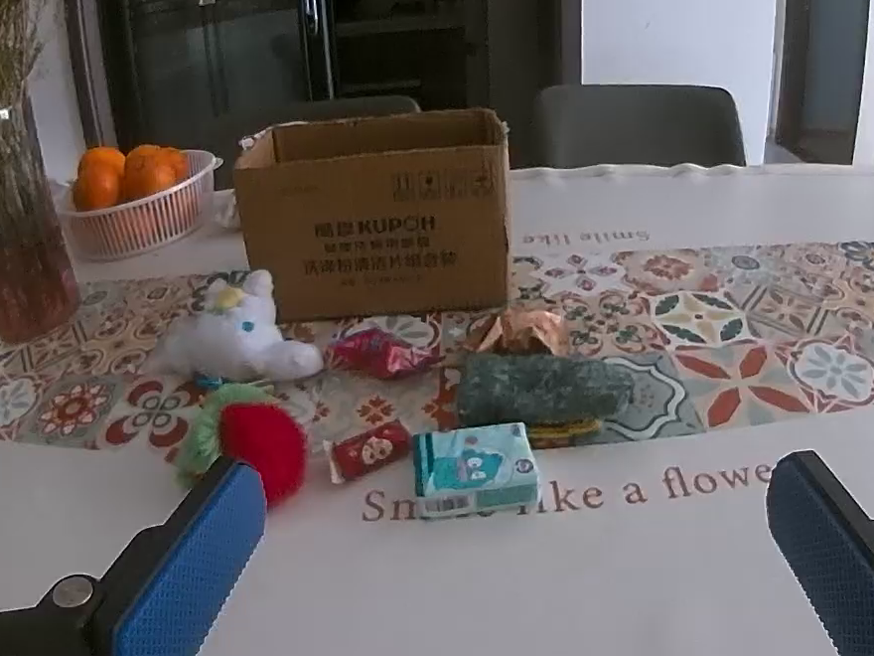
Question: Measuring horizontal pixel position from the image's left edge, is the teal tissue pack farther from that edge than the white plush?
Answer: Yes.

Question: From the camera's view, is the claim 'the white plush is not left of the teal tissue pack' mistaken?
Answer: Yes.

